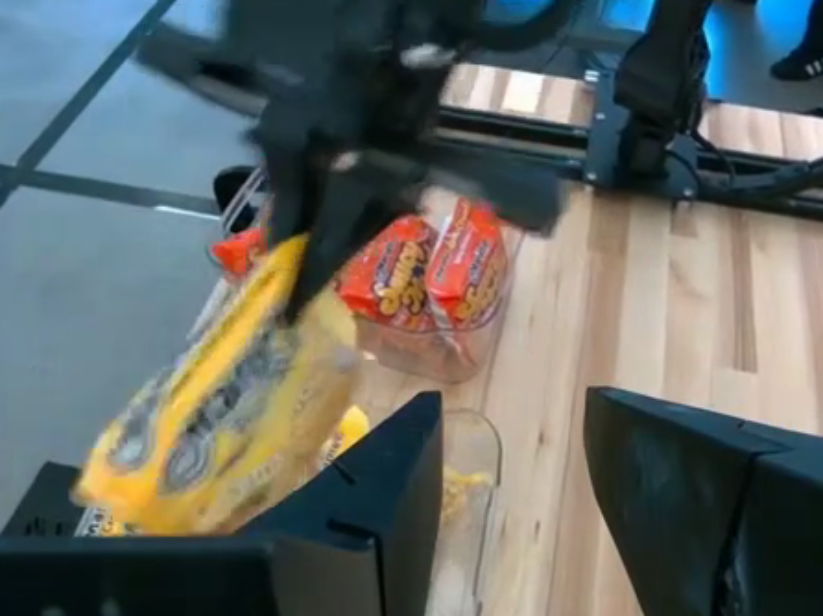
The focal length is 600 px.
Input: Determine whether the yellow Maruchan packet located at (222, 410) is positioned to the right of the gripper in the frame.
Output: no
Input: How far is the yellow Maruchan packet located at (222, 410) in front of your fingers, counting only the gripper's forward direction (inches)? Leave out the unit.
Output: 3.9
